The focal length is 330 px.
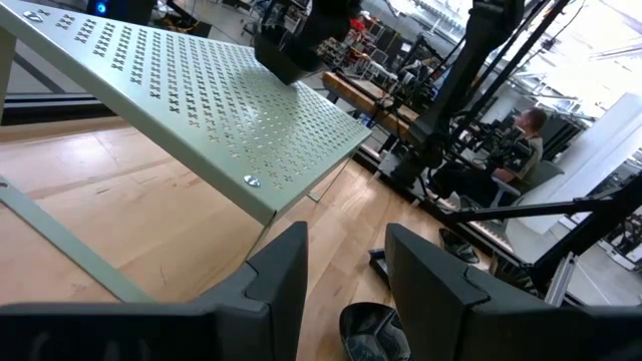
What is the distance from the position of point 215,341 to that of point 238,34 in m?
4.510

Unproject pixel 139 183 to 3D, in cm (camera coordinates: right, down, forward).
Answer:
(-20.0, -0.1, 35.1)

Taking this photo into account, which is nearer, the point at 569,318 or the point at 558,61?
the point at 569,318

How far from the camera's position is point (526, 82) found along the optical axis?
164.27 inches

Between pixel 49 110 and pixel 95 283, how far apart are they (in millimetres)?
227

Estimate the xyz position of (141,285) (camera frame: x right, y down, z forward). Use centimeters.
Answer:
(-14.7, 8.2, 26.2)

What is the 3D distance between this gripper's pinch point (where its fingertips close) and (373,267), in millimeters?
375

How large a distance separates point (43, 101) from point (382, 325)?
1.437ft

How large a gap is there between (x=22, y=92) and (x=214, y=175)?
322mm

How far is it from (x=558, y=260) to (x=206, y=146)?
3.392ft

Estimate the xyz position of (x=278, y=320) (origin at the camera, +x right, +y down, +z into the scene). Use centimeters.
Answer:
(-0.9, 2.6, 6.2)

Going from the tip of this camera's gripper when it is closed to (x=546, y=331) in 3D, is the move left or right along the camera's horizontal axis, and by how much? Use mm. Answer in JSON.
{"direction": "right", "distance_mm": 19}

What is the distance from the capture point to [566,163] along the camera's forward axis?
3.615 metres

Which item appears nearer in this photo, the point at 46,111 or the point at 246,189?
the point at 246,189

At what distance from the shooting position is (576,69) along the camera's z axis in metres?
3.922

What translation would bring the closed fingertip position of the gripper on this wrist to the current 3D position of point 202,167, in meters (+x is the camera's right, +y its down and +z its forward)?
(-0.078, -0.028, 0.073)

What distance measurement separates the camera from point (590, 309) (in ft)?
0.120

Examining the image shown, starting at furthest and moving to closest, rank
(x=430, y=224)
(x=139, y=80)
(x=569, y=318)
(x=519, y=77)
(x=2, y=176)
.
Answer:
(x=519, y=77)
(x=430, y=224)
(x=2, y=176)
(x=139, y=80)
(x=569, y=318)

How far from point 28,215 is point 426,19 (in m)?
4.385

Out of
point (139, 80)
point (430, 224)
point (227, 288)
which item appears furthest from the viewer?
point (430, 224)

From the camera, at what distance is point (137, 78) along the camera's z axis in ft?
0.714

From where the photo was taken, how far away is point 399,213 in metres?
0.689

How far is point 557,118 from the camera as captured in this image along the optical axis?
3722 mm

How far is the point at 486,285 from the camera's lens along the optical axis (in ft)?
0.216

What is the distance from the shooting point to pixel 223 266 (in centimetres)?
32.0

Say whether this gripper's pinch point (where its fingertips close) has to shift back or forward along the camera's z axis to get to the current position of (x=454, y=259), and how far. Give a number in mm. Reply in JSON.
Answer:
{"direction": "back", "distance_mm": 30}

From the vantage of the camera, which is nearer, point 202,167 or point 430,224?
point 202,167
